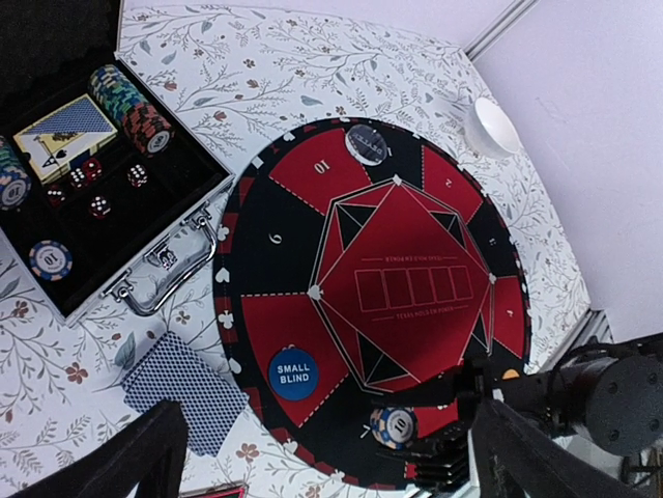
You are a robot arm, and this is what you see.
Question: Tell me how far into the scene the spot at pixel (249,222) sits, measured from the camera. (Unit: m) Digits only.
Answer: 0.346

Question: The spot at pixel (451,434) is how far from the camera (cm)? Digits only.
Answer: 16.8

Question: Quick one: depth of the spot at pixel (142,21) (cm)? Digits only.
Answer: 37.1

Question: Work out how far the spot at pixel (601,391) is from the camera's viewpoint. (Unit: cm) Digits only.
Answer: 14.2

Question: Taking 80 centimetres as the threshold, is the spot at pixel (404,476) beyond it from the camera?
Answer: no

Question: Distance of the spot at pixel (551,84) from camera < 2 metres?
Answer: yes

